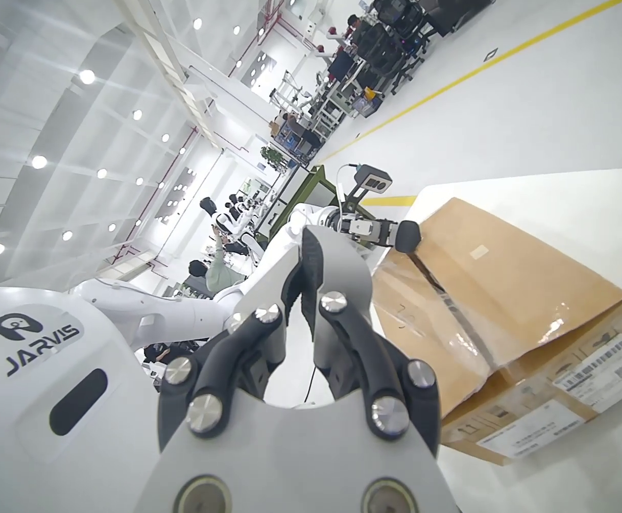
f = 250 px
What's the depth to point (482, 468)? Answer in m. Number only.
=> 0.34
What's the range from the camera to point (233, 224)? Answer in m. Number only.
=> 3.10
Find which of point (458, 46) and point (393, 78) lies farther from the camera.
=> point (393, 78)
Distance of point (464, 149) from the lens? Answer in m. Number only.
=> 1.60
